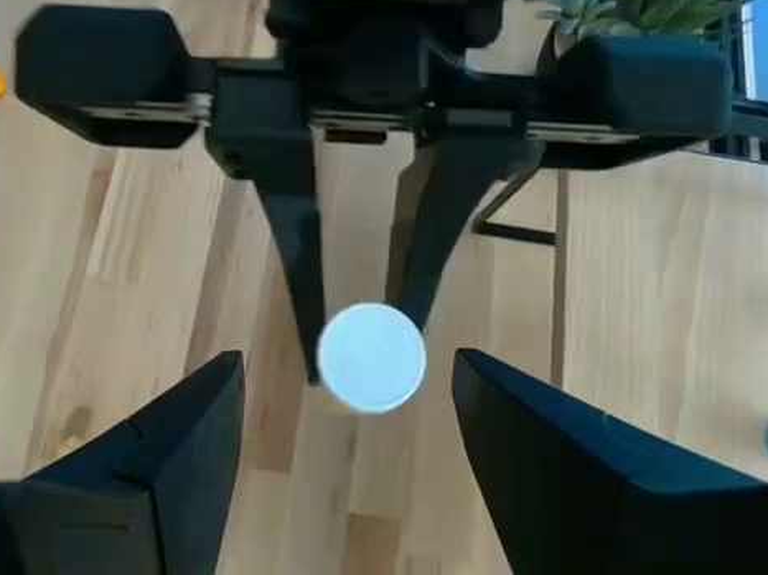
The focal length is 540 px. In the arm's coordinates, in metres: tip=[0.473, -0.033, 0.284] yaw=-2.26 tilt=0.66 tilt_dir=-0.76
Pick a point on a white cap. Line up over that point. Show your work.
White cap: pixel (371, 343)
Going straight down, the gripper lands at: (347, 380)
Gap right in the image ≈ 0.007 m
Gap up in the image ≈ 0.009 m
Image right, in the arm's axes = (cos(yaw), sin(yaw)) = (cos(-2.26), sin(-2.26)) = (-0.636, -0.772)
Image up, in the arm's axes = (-sin(yaw), cos(yaw)) = (0.772, -0.636)
Move = gap right · image right + gap up · image up = 0.007 · (-0.636, -0.772) + 0.009 · (0.772, -0.636) = (0.002, -0.011) m
Target = tip + move = (0.473, -0.033) + (0.002, -0.011) = (0.475, -0.044) m
Distance to move = √(0.002² + (-0.011)²) = 0.011 m
Lined up to begin with (within 0.02 m)? 0.011 < 0.02, so yes
